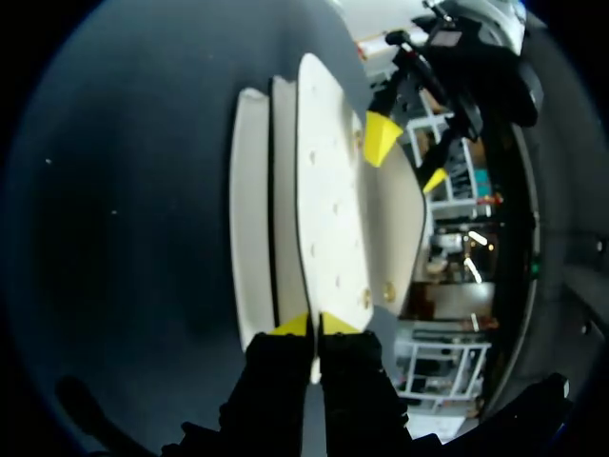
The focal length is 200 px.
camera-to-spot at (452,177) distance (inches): 82
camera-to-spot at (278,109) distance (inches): 6
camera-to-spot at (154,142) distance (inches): 3
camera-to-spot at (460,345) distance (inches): 85
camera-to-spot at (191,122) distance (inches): 4
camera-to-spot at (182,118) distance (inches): 3
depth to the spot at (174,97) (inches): 3
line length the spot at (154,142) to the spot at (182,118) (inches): 1
